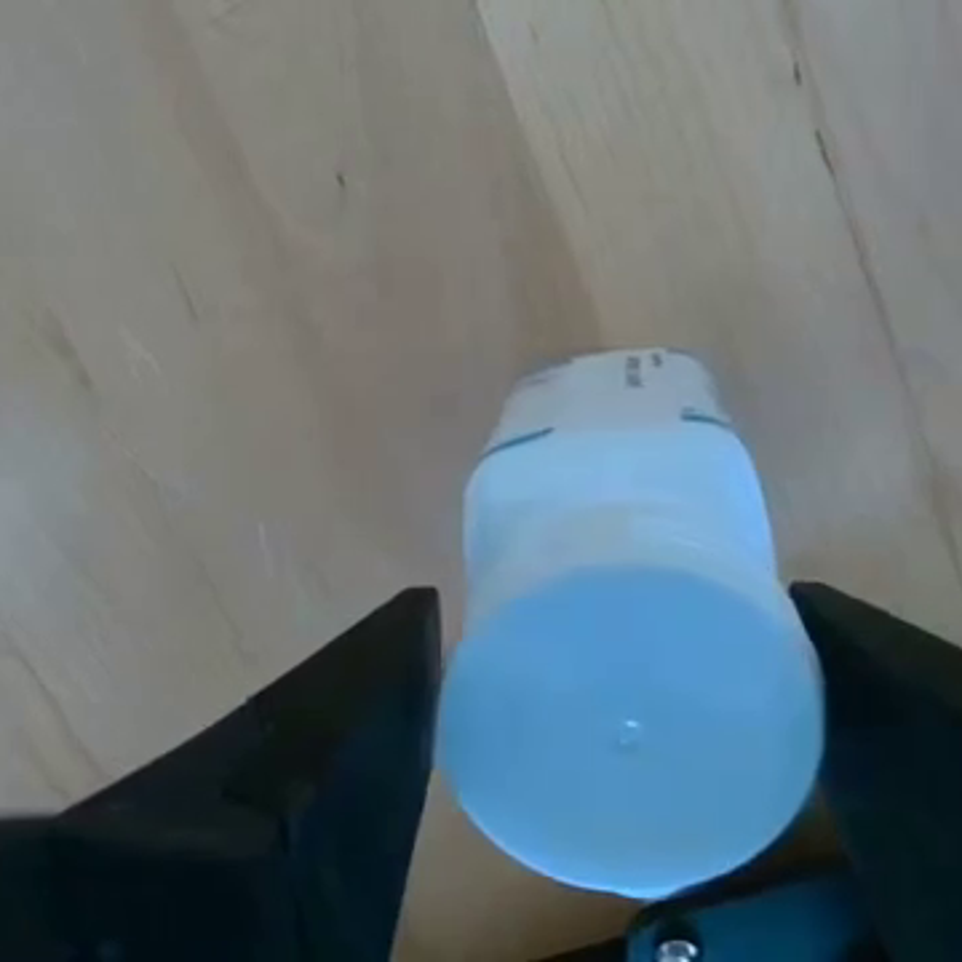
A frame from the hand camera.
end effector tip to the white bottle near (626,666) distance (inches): 1.1
